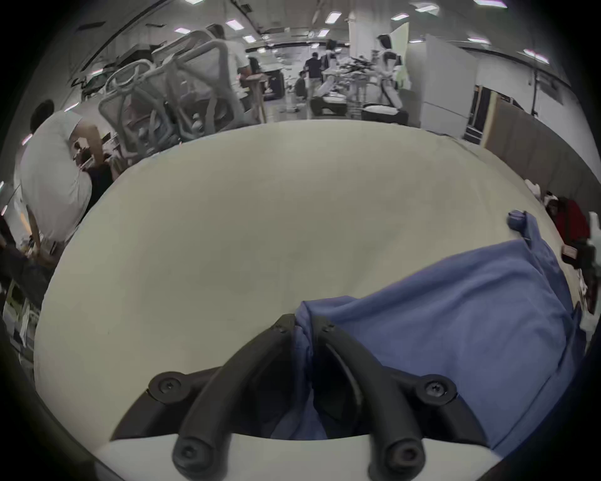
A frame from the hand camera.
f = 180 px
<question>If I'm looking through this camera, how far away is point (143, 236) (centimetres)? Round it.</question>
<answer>22</answer>
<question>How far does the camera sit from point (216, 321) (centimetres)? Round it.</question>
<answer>14</answer>
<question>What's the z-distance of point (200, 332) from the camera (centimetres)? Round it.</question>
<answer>13</answer>
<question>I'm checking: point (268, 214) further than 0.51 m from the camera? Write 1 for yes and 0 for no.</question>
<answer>0</answer>
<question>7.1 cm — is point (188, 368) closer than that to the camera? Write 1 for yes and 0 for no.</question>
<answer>0</answer>
